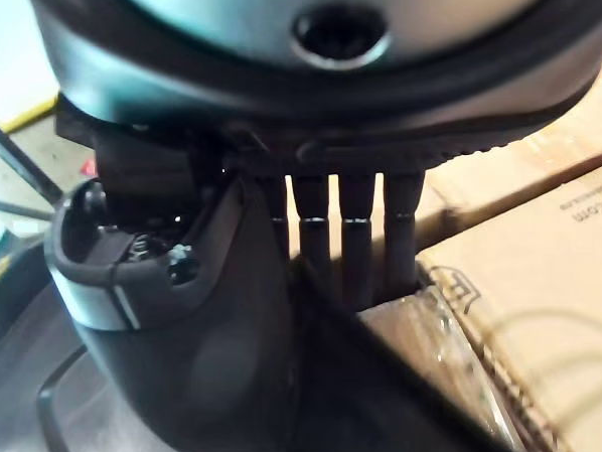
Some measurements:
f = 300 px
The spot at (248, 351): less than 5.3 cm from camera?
No
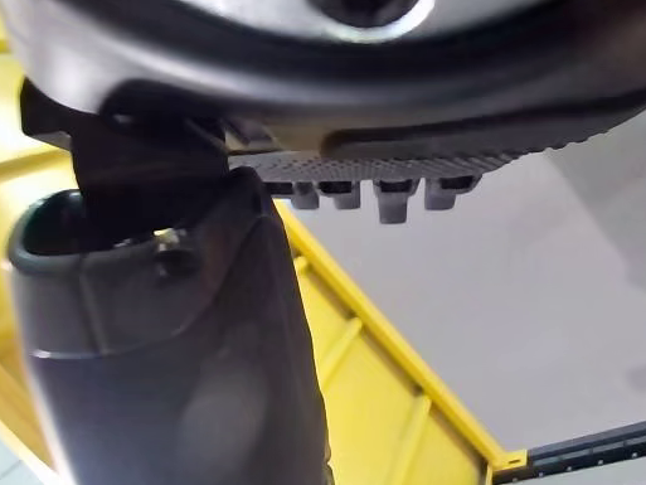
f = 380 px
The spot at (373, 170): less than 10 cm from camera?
Yes
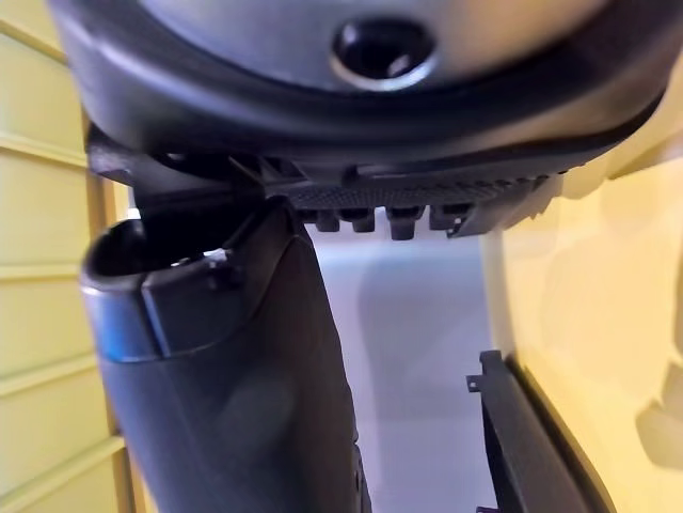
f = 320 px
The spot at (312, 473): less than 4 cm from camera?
No
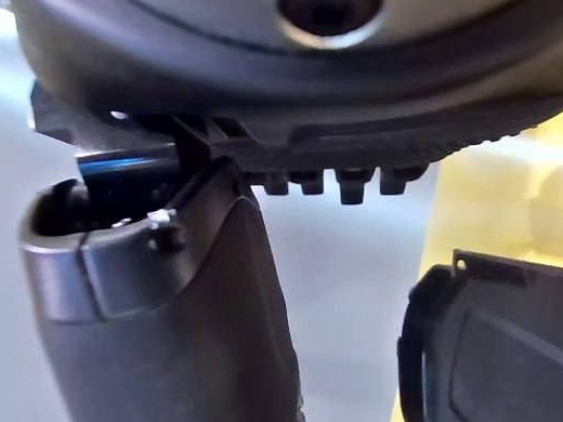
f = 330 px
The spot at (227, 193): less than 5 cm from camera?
No
